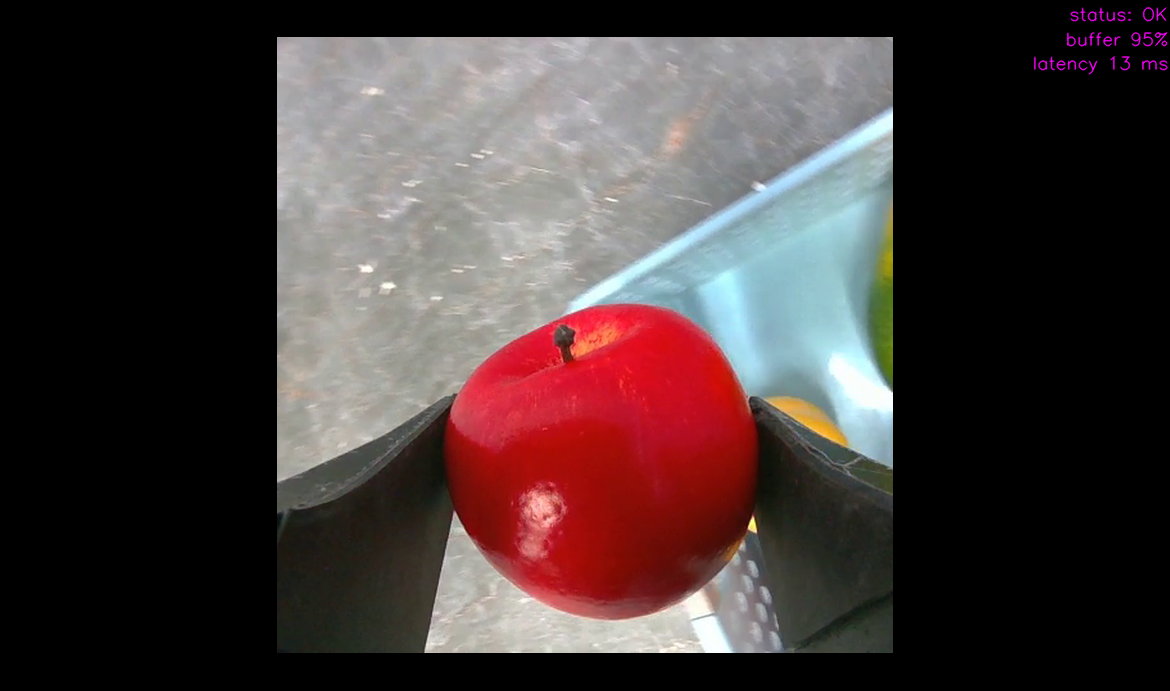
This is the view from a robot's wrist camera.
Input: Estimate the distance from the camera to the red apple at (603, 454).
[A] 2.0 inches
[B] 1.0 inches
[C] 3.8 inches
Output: C
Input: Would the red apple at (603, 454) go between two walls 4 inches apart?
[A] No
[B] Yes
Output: B
